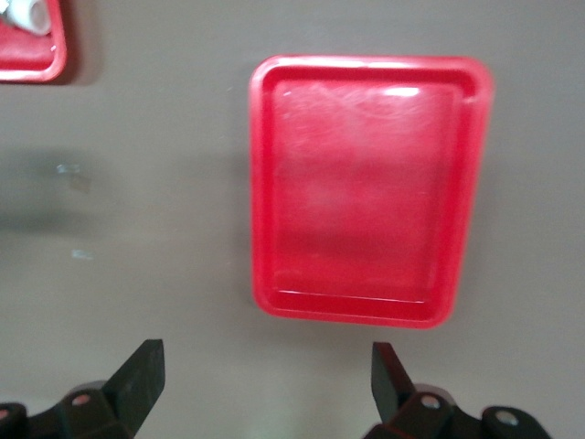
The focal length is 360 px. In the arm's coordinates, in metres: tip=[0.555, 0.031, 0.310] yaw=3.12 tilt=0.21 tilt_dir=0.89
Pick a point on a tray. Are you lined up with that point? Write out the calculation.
Tray: at (366, 150)
Going straight down, the gripper lands at: (315, 200)
Offset right in the picture ~ 0.064 m
Offset up in the picture ~ 0.064 m
Picture right, in the arm's axes = (cos(yaw), sin(yaw)) = (cos(3.12), sin(3.12)) = (-1.000, 0.022)
Picture up, in the arm's axes = (-sin(yaw), cos(yaw)) = (-0.022, -1.000)
Move = offset right * picture right + offset up * picture up = 0.064 * (-1.000, 0.022) + 0.064 * (-0.022, -1.000) = (-0.065, -0.063) m
New position = tip + move = (0.555, 0.031) + (-0.065, -0.063) = (0.490, -0.032) m
Distance to move = sqrt((-0.065)**2 + (-0.063)**2) = 0.091 m
Lined up (within 0.02 m)? 0.091 >= 0.02, so no
